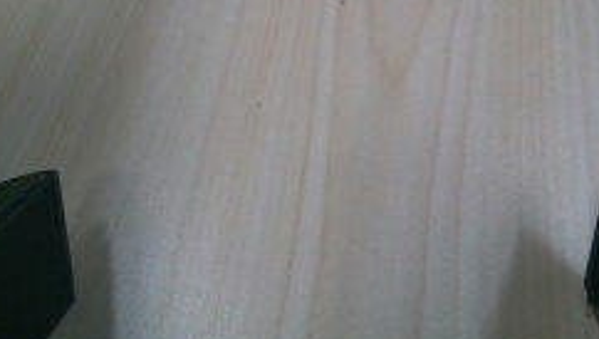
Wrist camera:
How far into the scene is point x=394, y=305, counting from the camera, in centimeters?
10 centimeters

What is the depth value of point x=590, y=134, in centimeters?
12 centimeters

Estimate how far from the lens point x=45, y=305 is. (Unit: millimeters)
77 millimeters

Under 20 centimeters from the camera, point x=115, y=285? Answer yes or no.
yes

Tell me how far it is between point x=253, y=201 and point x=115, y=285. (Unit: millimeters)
30 millimeters

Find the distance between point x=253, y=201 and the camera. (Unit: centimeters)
11 centimeters

